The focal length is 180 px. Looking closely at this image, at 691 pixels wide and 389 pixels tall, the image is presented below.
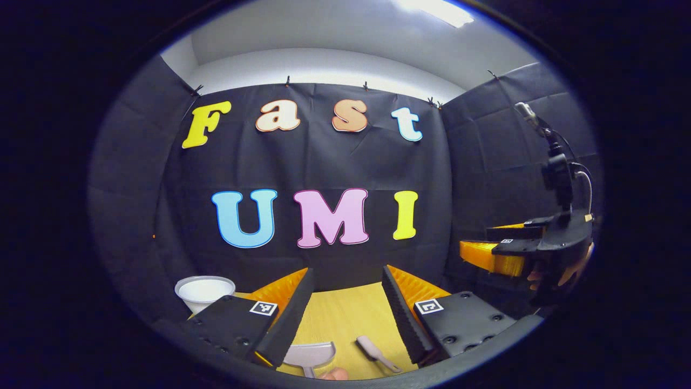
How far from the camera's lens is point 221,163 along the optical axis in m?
0.471

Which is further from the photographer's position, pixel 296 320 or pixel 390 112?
pixel 390 112

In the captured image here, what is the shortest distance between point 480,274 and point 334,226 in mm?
697

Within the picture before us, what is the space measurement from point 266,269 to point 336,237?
28.3cm

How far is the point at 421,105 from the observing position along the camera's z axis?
0.733 m

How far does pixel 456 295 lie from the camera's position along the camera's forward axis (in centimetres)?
6.5

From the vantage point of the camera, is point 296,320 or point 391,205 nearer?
point 296,320

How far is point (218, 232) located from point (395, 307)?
23.47 inches

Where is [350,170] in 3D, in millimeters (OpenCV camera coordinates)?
(21, -108, 601)

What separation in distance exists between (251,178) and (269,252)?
28.8 cm

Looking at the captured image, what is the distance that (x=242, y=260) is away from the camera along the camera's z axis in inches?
19.01

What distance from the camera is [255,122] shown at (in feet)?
1.670

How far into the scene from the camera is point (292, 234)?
54.8 centimetres

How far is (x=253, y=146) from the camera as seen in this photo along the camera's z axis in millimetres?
509

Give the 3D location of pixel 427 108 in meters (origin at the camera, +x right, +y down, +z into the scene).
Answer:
(0.447, -0.544, 0.744)

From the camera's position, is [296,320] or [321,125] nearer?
[296,320]

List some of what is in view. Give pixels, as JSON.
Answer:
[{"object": "white ribbed garbage bin", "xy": [204, 292]}, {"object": "yellow wooden desktop", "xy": [345, 313]}, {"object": "small broom", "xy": [375, 352]}, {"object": "lilac dustpan", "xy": [310, 354]}]

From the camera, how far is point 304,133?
0.557m
